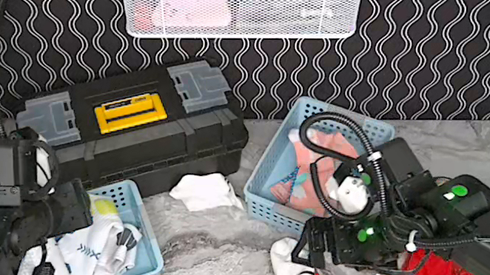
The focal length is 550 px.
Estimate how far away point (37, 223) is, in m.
0.65
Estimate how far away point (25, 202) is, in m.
0.65
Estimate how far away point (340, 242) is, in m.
0.70
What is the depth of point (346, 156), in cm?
72.3
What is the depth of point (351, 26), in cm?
94.9
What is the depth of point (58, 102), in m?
1.01
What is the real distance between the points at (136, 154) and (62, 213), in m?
0.29
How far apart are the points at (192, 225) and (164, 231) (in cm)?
5.3
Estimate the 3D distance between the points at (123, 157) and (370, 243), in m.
0.49
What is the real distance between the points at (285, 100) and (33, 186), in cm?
72.2
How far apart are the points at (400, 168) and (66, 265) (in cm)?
57.8
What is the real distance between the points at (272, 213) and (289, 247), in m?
0.07
